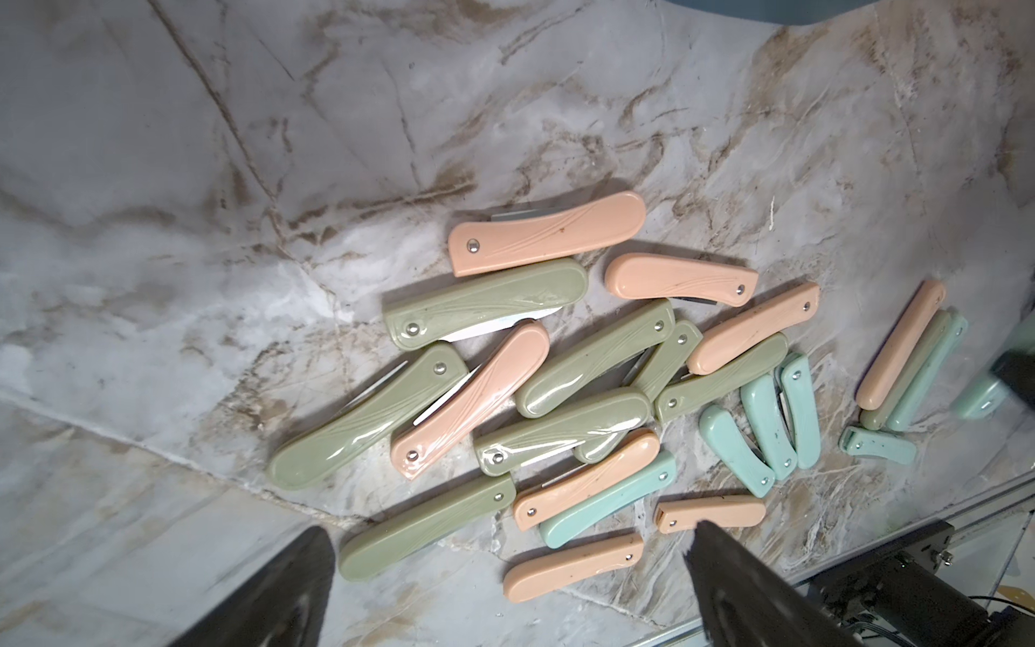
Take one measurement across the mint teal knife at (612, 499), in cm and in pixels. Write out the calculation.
Real size ≈ 9.6 cm
Endpoints: (544, 540), (676, 461)
Size in the image = sqrt((676 - 544)^2 + (540 - 461)^2) = 154 px
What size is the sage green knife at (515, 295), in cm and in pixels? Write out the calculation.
Real size ≈ 9.6 cm
Endpoints: (389, 332), (587, 275)
Size in the image = sqrt((587 - 389)^2 + (332 - 275)^2) = 206 px
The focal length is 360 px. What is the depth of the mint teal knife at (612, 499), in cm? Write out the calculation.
Depth = focal length * real size / size in the image = 360 * 9.6 / 154 = 22.4 cm
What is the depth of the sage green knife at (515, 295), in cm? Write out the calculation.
Depth = focal length * real size / size in the image = 360 * 9.6 / 206 = 16.8 cm
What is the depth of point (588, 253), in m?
0.186
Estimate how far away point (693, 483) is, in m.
0.260
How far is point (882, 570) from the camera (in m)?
0.364
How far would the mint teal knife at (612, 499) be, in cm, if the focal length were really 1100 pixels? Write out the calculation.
Depth = focal length * real size / size in the image = 1100 * 9.6 / 154 = 68.6 cm
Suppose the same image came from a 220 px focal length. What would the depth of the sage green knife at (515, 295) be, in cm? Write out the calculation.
Depth = focal length * real size / size in the image = 220 * 9.6 / 206 = 10.3 cm
